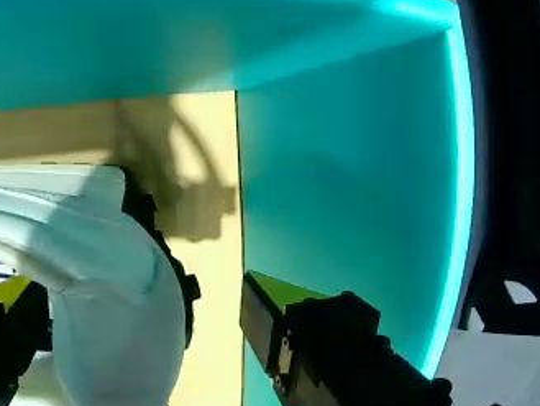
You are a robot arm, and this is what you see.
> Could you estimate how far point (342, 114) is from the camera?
11.0 centimetres.
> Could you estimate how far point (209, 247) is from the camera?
19.4 centimetres.
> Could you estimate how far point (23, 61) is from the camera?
5.5 centimetres.
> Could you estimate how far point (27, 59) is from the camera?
5.5 centimetres.
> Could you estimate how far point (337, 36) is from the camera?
7.3 centimetres.
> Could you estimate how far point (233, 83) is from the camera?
14.8 centimetres.
